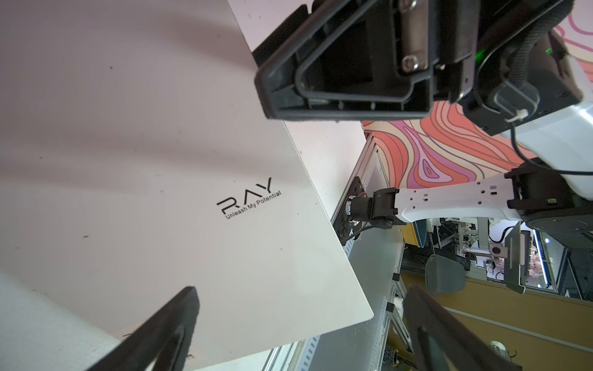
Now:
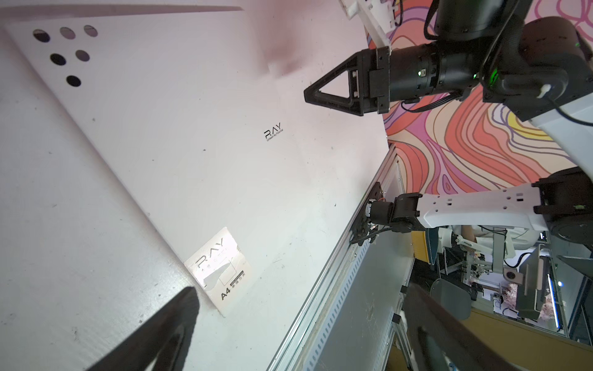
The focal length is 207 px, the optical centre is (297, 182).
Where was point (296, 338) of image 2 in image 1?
[280, 356]
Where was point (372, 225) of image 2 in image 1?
[355, 222]
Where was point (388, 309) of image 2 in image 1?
[381, 299]
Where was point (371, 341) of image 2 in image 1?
[365, 335]
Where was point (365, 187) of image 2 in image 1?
[344, 185]
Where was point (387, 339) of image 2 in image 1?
[382, 329]
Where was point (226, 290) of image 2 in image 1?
hidden
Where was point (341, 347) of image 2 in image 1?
[333, 350]
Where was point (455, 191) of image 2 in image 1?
[436, 175]
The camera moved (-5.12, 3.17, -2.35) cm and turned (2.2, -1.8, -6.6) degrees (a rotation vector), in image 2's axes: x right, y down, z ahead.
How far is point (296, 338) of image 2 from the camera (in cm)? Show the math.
In image 1: (280, 356)
Lens distortion: small, but non-square pixels can throw off triangulation
Depth by eye ≈ 38.9 cm
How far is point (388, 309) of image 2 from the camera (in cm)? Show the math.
In image 1: (381, 299)
Lens distortion: small, but non-square pixels can throw off triangulation
Depth by eye ≈ 74.7 cm
